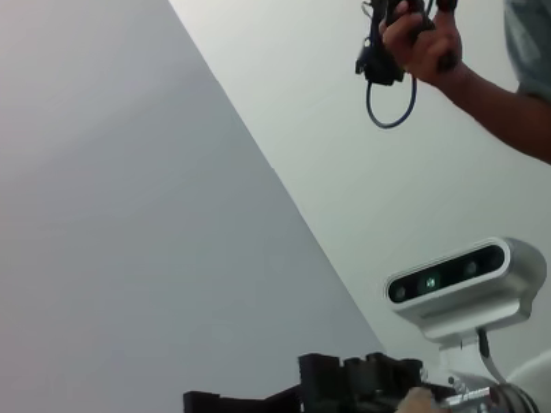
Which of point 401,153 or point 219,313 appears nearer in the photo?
point 219,313

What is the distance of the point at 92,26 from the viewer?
92.4 centimetres

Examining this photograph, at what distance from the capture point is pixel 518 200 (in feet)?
7.880

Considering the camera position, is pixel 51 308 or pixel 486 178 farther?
pixel 486 178

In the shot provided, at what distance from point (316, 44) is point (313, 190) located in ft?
1.511

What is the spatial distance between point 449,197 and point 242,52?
78.0 cm

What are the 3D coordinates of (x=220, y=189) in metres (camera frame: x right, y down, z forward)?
(-0.058, -0.018, 0.892)

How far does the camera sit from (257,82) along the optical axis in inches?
101.73

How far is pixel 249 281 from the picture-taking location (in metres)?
0.876

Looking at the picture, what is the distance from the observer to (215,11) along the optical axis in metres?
2.652

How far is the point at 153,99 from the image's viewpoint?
0.909m

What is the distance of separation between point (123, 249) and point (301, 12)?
1.855m

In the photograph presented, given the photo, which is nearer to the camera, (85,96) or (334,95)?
(85,96)

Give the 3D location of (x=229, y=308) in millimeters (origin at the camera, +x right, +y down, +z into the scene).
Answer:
(-49, 107, 873)

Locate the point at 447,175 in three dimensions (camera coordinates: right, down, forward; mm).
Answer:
(506, -90, 2444)

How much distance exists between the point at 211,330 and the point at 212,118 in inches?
8.95

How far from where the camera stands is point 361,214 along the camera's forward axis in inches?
96.69

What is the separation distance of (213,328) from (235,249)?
87 mm

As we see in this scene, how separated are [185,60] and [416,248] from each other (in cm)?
161.1

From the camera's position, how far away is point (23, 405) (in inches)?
34.14

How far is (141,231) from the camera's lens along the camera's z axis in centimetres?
89.1
